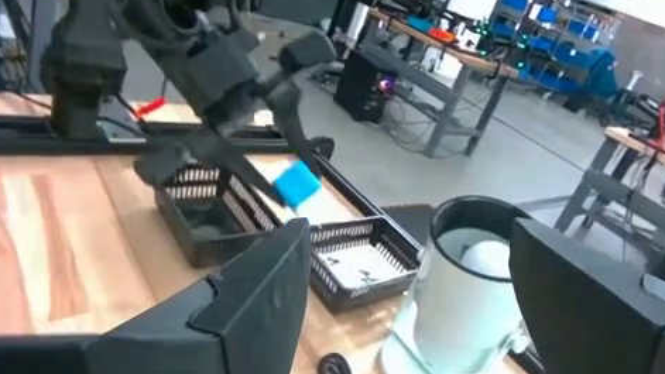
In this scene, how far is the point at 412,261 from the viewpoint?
0.609 m

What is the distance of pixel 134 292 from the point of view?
1.561ft

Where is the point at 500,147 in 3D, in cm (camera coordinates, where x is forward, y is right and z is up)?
(435.7, 164.4, 38.6)

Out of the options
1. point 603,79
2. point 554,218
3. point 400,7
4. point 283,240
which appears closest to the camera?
point 283,240

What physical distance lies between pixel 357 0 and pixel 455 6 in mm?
898

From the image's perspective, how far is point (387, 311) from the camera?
0.561 metres

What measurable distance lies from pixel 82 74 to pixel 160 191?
175mm

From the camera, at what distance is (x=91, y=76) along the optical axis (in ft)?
1.968

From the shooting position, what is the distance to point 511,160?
161.32 inches

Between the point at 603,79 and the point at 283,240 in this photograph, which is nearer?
the point at 283,240

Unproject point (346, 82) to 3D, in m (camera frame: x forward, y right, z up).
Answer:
(3.862, 0.126, 0.883)

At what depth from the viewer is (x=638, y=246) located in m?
2.601

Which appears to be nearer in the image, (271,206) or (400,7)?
(271,206)

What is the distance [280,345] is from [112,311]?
16.54 inches

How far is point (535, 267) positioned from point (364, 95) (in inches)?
145.83

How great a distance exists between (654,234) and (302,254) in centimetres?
310.9

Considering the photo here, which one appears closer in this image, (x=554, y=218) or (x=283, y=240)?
(x=283, y=240)

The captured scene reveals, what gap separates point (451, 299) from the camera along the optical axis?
0.391m

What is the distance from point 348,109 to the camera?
384.3cm

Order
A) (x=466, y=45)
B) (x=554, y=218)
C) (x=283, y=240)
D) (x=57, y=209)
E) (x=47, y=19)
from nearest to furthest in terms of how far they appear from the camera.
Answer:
(x=283, y=240), (x=57, y=209), (x=47, y=19), (x=554, y=218), (x=466, y=45)

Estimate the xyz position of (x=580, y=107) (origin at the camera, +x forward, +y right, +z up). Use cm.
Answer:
(476.6, 272.3, 86.3)

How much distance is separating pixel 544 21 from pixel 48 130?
5304mm

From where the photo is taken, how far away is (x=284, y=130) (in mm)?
396
